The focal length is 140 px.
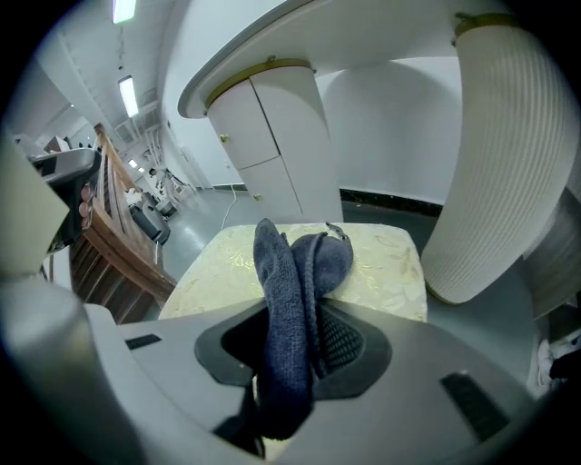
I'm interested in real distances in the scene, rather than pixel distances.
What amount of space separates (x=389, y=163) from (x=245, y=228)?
0.713 m

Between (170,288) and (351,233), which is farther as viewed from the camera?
(170,288)

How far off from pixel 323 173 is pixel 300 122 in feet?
0.601

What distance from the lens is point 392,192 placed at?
637mm

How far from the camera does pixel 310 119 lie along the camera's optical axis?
33.3 cm

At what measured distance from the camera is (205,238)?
122.9 centimetres

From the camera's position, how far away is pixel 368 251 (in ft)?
0.430

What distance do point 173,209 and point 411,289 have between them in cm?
390.8

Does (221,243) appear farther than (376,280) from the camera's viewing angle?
Yes

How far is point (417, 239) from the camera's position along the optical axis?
53.4cm

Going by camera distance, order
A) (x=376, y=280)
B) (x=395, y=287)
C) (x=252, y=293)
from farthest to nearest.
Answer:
(x=252, y=293) > (x=376, y=280) > (x=395, y=287)

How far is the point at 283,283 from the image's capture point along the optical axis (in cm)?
8.6

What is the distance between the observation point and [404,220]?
2.060 feet

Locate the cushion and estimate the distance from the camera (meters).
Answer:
(385, 263), 0.116 meters

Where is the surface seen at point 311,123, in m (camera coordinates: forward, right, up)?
(0.340, 0.056, 0.320)

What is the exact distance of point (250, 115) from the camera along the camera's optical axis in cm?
28.8

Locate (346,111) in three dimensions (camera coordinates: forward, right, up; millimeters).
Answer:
(494, 250, 563)

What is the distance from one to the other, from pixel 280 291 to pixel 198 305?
0.473ft
